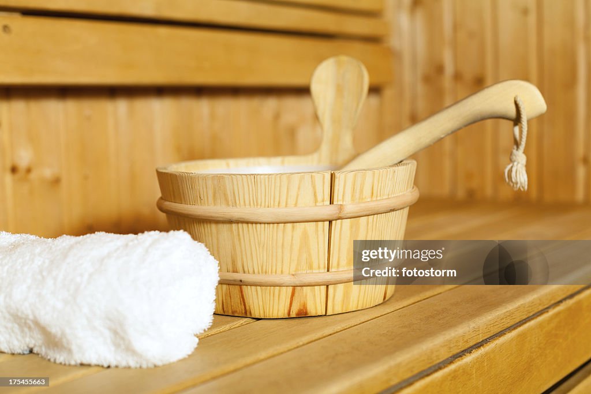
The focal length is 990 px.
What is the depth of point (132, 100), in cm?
145.2
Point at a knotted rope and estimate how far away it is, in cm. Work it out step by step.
Location: (517, 153)
Opposite edges: (515, 189), (517, 96)
Size in the image = √((517 - 515)² + (189 - 96)²) = 93 px
Actual size ≈ 9.2 cm
Distance from the camera = focal length × actual size / size in the image = 990 × 9.2 / 93 = 97.9 cm
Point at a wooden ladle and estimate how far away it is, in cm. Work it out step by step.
Location: (454, 122)
Opposite edges: (341, 168), (536, 89)
Size in the image = √((536 - 341)² + (168 - 89)²) = 210 px
Actual size ≈ 21.2 cm
Distance from the camera = focal length × actual size / size in the image = 990 × 21.2 / 210 = 99.9 cm
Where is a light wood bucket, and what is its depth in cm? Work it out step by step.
Location: (288, 229)
Opposite edges: (160, 210), (401, 238)
Size in the image = √((401 - 160)² + (238 - 210)²) = 243 px
Actual size ≈ 22.8 cm
Distance from the camera = focal length × actual size / size in the image = 990 × 22.8 / 243 = 92.9 cm
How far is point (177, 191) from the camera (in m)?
0.944
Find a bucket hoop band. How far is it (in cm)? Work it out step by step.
Location: (290, 211)
Opposite edges: (162, 211), (417, 198)
Size in the image = √((417 - 162)² + (211 - 198)²) = 255 px
Actual size ≈ 23.6 cm
Distance from the camera = focal length × actual size / size in the image = 990 × 23.6 / 255 = 91.6 cm
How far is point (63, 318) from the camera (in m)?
0.827
